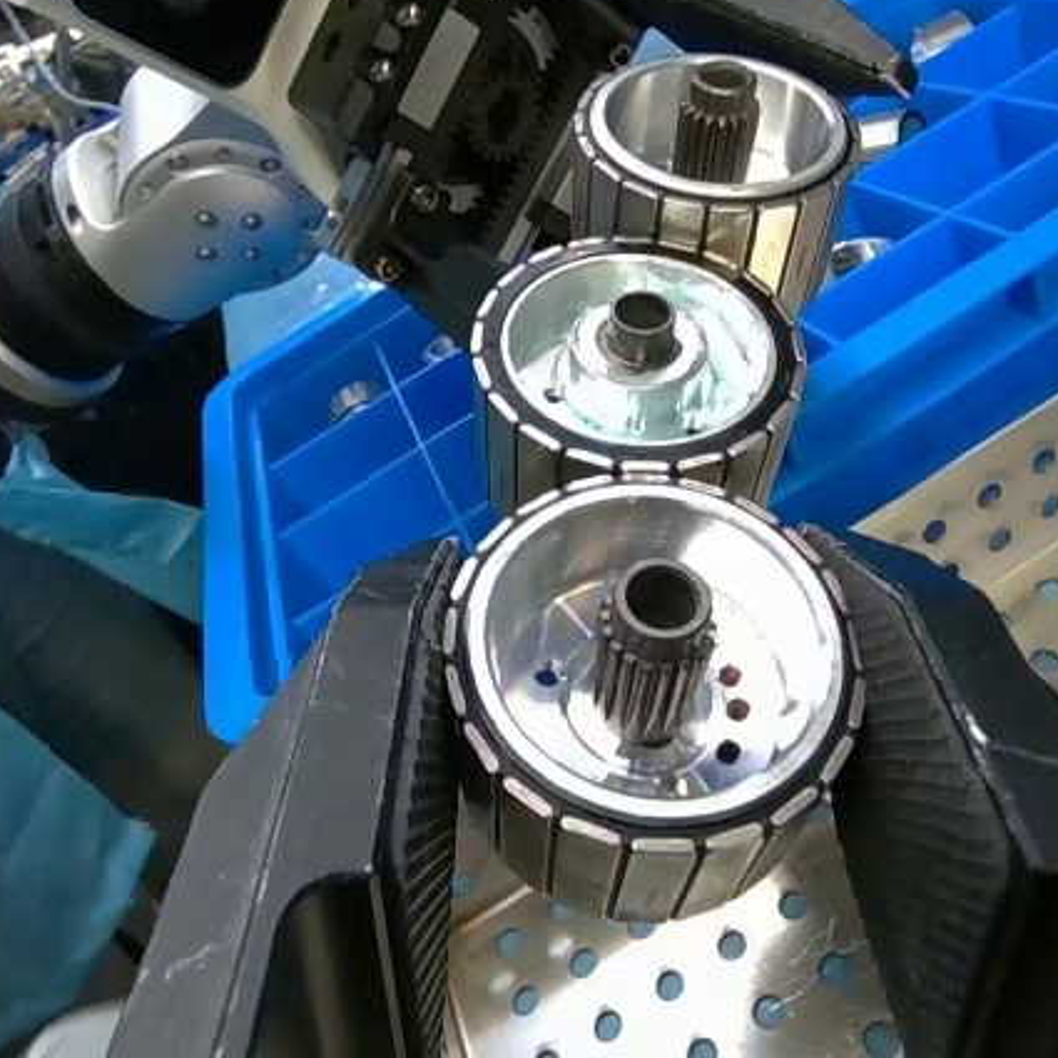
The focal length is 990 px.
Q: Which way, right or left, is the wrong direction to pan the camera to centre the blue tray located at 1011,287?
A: left
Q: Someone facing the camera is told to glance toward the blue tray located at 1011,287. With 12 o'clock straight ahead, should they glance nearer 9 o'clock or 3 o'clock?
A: 9 o'clock
